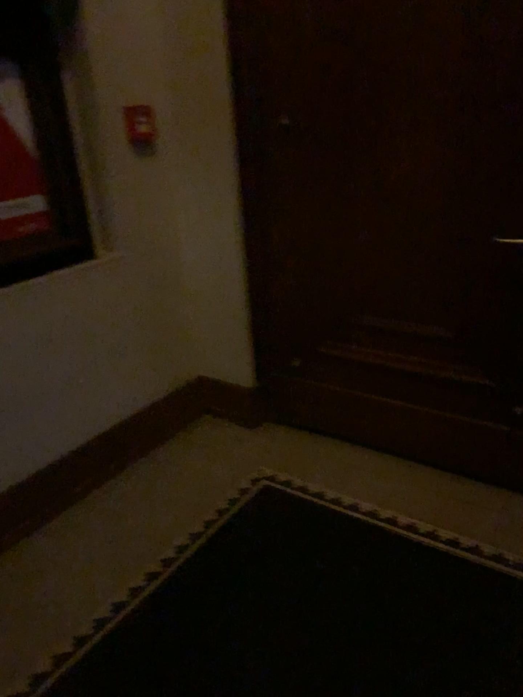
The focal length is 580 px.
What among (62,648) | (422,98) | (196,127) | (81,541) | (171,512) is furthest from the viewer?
(196,127)

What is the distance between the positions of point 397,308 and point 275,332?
0.66m

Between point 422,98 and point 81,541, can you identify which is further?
point 81,541

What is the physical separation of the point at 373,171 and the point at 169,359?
4.45 feet

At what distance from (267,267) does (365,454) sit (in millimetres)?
983

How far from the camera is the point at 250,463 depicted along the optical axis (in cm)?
266

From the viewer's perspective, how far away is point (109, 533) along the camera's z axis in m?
2.27

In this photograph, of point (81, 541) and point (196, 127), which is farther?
point (196, 127)

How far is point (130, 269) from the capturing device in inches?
103

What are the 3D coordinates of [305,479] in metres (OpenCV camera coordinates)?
(0.20, 0.60, 2.52)

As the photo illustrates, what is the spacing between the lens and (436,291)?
7.48ft

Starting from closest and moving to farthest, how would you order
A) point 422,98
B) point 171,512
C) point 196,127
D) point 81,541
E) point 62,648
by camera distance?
1. point 62,648
2. point 422,98
3. point 81,541
4. point 171,512
5. point 196,127

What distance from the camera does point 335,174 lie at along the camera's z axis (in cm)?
234

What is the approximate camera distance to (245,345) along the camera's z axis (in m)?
2.88

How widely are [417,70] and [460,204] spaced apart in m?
0.49

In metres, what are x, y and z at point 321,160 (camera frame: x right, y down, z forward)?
(0.25, -0.73, 2.35)

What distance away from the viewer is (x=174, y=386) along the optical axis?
9.82ft

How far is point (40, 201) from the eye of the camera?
7.45ft

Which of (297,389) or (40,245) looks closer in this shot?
(40,245)

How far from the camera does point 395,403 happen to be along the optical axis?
8.35ft

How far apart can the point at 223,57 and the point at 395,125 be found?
31.2 inches

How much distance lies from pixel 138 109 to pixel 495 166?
1470 millimetres

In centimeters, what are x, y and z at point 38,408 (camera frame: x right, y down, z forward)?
(-88, 27, 230)
